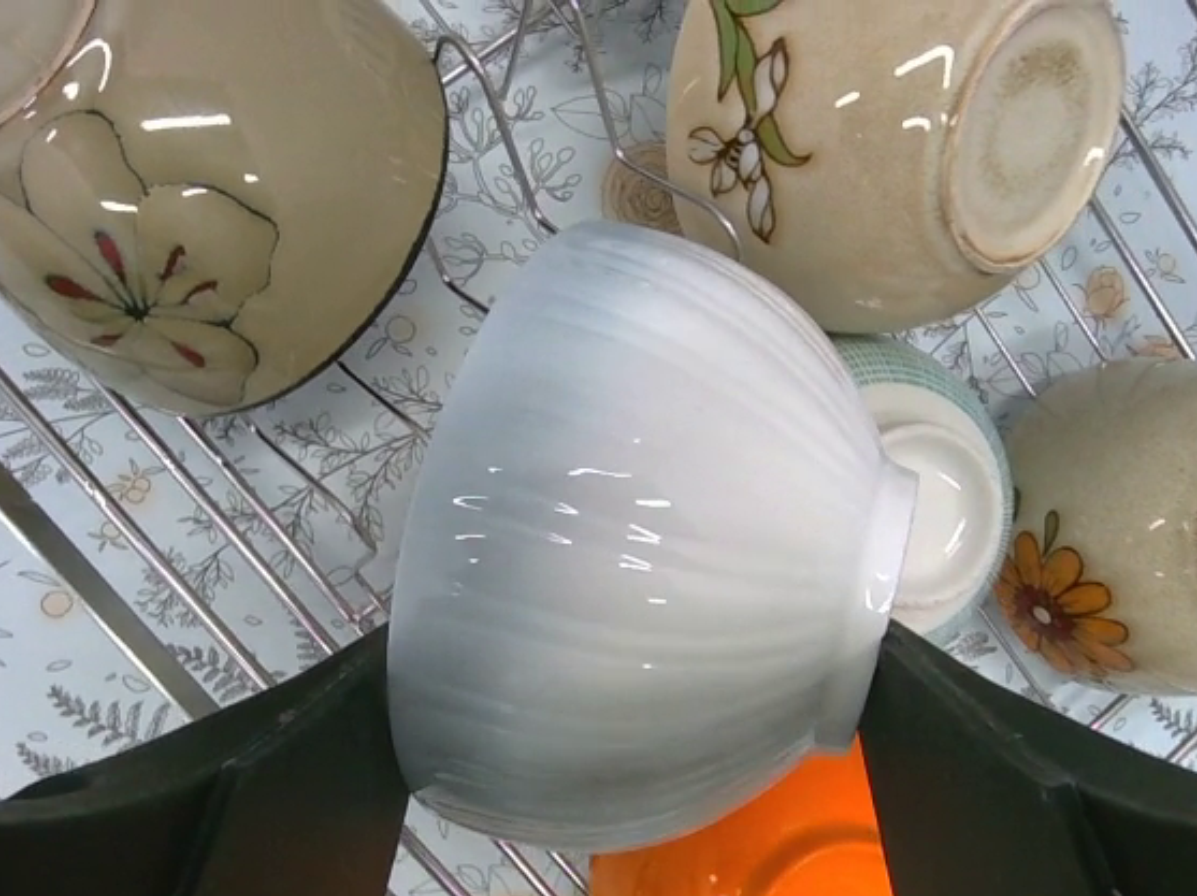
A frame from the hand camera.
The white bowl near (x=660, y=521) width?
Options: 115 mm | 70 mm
70 mm
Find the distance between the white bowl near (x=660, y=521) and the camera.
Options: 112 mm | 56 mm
112 mm
